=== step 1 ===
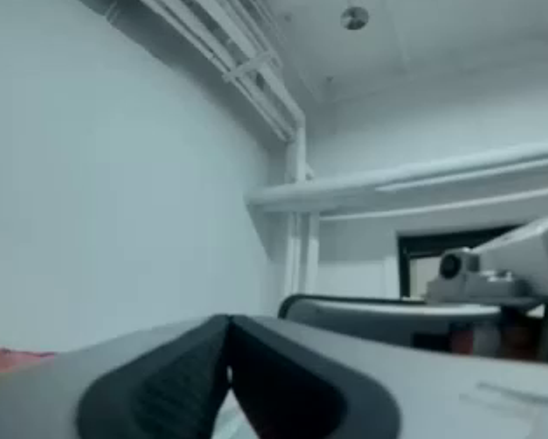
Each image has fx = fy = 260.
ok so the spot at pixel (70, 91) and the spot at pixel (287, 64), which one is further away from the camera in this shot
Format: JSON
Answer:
{"answer": "spot at pixel (287, 64)"}
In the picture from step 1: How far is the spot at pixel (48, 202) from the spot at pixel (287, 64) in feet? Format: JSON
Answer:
{"answer_ft": 6.8}
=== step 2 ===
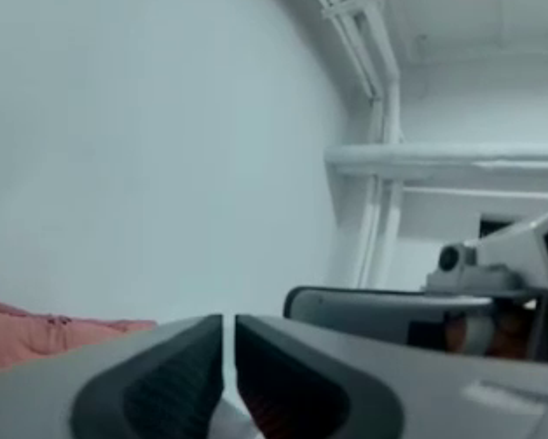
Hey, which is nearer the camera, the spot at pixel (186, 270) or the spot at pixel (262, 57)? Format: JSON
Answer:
{"answer": "spot at pixel (186, 270)"}
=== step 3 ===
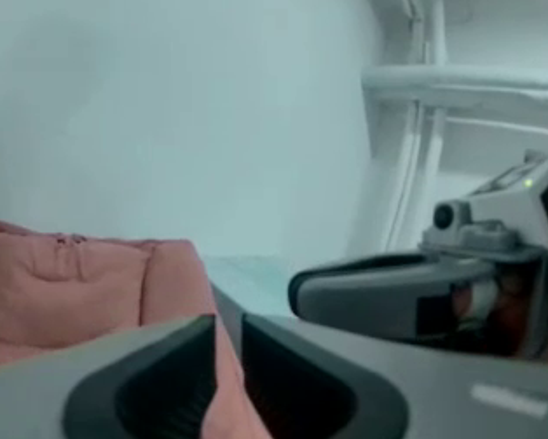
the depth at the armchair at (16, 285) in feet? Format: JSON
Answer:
{"answer_ft": 1.1}
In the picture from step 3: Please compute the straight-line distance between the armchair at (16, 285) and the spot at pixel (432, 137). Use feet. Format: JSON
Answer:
{"answer_ft": 7.4}
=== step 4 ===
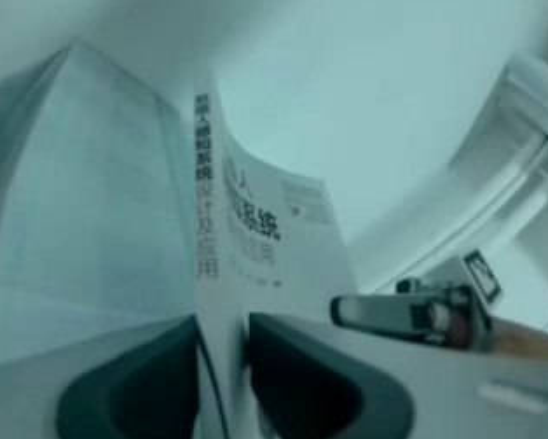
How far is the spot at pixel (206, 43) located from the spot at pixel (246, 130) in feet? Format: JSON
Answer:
{"answer_ft": 0.8}
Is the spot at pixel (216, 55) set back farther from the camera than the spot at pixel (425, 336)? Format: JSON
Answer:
{"answer": true}
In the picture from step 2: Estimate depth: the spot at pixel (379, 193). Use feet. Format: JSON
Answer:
{"answer_ft": 7.0}
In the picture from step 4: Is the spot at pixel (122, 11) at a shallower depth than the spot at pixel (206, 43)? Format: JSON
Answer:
{"answer": true}
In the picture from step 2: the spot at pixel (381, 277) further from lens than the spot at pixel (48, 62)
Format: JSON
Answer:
{"answer": true}
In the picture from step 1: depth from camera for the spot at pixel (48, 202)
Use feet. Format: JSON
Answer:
{"answer_ft": 3.0}
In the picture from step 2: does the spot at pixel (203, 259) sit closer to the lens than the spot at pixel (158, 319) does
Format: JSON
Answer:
{"answer": false}
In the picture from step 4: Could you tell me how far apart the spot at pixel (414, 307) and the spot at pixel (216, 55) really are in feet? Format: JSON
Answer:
{"answer_ft": 1.7}
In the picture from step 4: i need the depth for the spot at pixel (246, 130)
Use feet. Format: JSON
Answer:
{"answer_ft": 2.1}
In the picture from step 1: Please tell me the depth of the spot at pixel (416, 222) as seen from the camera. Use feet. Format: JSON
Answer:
{"answer_ft": 6.9}
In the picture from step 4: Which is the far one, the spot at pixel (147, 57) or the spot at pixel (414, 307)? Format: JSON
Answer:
{"answer": "spot at pixel (147, 57)"}
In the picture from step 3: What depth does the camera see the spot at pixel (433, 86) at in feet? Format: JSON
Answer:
{"answer_ft": 4.9}
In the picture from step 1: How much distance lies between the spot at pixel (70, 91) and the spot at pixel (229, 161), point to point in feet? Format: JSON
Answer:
{"answer_ft": 4.3}
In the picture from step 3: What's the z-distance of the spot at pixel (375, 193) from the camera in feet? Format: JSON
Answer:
{"answer_ft": 6.9}
